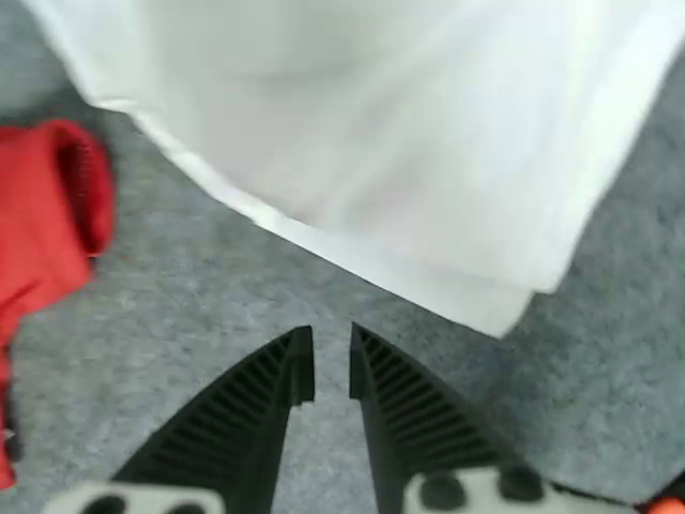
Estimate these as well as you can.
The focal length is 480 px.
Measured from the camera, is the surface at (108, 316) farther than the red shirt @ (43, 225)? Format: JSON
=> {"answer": true}
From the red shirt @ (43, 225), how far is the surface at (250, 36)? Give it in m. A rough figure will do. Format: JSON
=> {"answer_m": 0.09}
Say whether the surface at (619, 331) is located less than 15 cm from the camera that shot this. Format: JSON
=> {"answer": false}
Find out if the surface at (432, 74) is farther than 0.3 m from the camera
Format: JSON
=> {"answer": false}
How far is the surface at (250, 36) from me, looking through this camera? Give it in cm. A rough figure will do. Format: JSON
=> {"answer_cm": 16}
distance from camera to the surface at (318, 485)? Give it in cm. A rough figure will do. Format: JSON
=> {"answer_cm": 22}
